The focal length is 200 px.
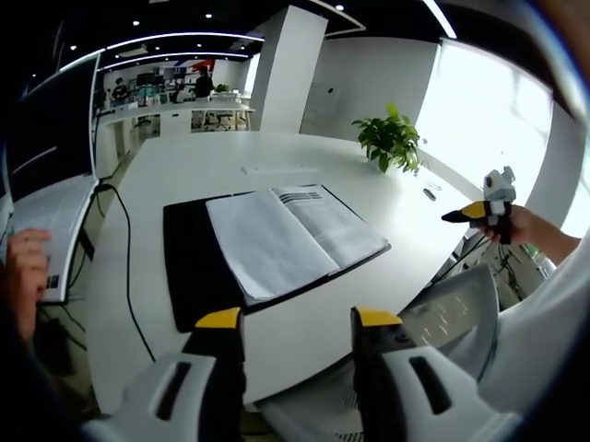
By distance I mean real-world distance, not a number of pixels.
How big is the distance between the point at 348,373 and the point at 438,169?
100.60 inches

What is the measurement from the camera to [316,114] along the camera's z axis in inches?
130.87

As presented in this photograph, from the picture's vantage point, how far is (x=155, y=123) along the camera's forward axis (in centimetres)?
328.9

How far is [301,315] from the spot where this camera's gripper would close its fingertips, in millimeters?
182

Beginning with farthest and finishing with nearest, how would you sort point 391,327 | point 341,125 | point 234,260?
point 341,125 > point 234,260 > point 391,327

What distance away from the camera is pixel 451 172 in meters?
1.773

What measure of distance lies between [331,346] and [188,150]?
33.02 inches

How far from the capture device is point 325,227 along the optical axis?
1.462 ft

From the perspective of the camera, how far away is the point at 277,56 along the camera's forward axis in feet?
6.614

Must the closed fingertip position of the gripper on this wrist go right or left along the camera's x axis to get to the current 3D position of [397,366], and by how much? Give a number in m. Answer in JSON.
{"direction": "right", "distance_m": 0.033}

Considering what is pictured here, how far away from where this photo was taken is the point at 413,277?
0.384 metres

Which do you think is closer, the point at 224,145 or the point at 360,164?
the point at 224,145

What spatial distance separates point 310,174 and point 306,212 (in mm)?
277

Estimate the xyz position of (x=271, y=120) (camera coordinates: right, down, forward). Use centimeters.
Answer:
(-40.7, -156.6, 270.8)

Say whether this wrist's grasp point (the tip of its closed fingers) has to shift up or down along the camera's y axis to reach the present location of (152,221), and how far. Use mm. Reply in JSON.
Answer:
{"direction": "up", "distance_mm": 57}

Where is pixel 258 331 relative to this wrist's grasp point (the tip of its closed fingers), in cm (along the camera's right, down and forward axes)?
(-5.9, 9.9, 12.4)

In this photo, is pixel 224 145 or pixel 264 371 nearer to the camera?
pixel 264 371

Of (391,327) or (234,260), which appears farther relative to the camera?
(234,260)

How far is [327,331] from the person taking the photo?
0.848 ft

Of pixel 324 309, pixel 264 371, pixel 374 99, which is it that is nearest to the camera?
pixel 264 371

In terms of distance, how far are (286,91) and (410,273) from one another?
9.848 feet

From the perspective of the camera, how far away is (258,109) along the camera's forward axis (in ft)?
8.547

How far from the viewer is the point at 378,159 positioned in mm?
909

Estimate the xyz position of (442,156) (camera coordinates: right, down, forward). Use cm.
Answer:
(182.9, -82.3, 185.8)

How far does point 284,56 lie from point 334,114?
1.394 m

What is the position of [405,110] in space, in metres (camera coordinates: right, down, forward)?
(1.496, -1.547, 2.075)

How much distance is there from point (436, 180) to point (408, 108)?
1.435 meters
